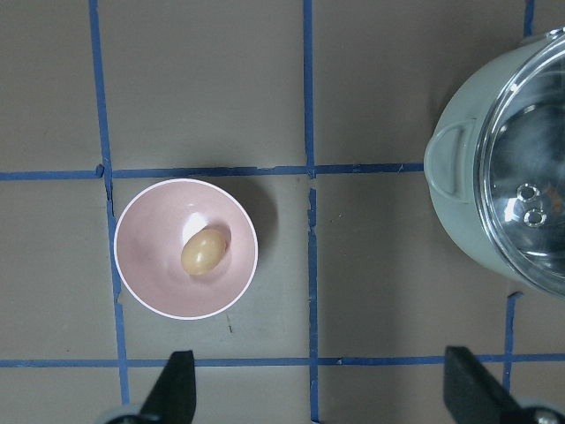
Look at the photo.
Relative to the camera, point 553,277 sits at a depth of 36.3 centimetres.
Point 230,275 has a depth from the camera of 47.2 centimetres.
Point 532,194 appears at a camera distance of 43.8 centimetres.
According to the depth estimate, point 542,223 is 43.8 centimetres from the camera.
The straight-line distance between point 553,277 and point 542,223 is 9.6 centimetres.
